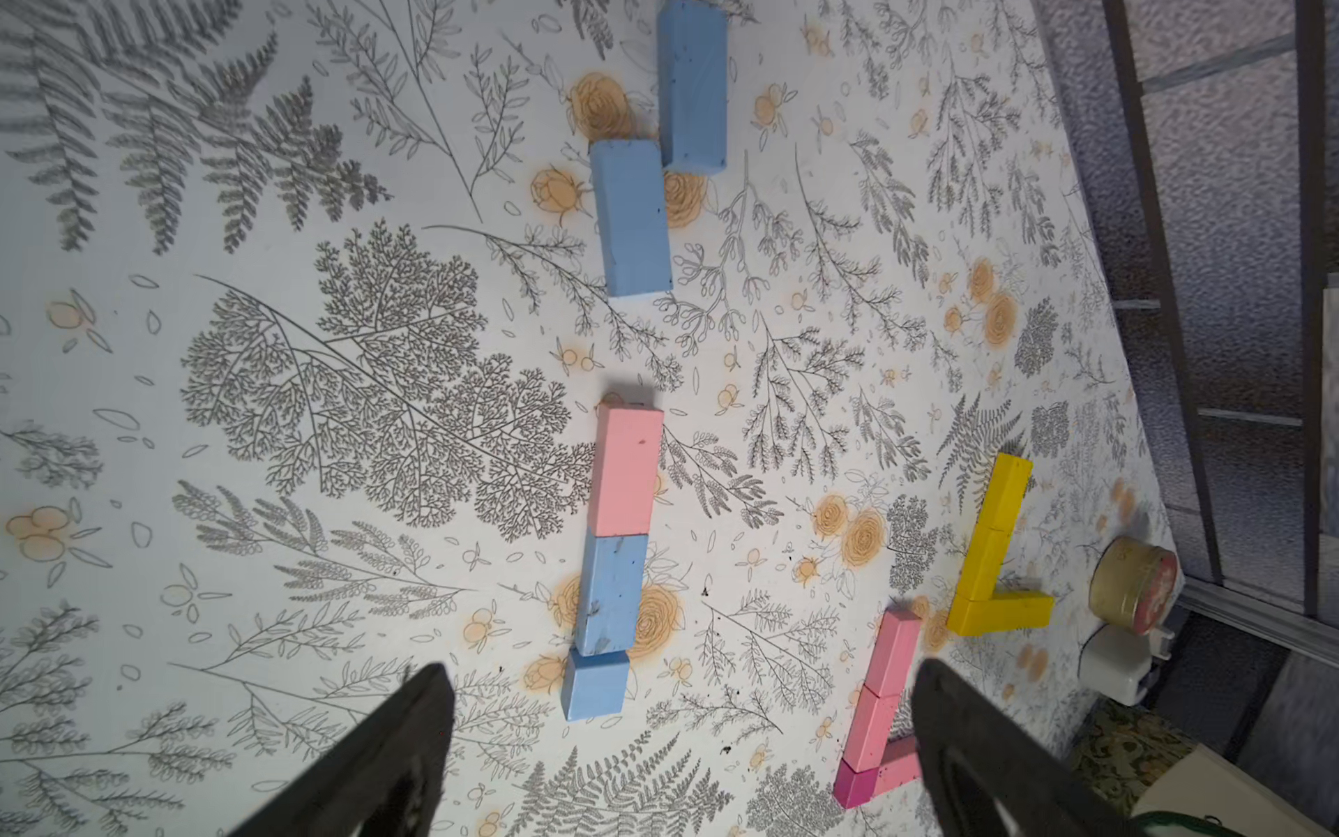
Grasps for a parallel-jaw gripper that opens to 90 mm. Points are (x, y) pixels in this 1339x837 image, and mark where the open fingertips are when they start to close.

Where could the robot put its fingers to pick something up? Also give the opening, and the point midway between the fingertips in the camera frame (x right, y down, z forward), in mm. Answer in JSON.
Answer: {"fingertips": [[575, 227], [678, 220]], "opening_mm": 51, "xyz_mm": [-22, -83, 218]}

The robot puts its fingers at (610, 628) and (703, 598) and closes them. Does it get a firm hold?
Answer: No

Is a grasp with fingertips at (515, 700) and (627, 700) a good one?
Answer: No

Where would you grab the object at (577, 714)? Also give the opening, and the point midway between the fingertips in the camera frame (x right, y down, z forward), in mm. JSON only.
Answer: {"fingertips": [[561, 561], [654, 555]], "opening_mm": 51, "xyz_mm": [-34, 70, 245]}

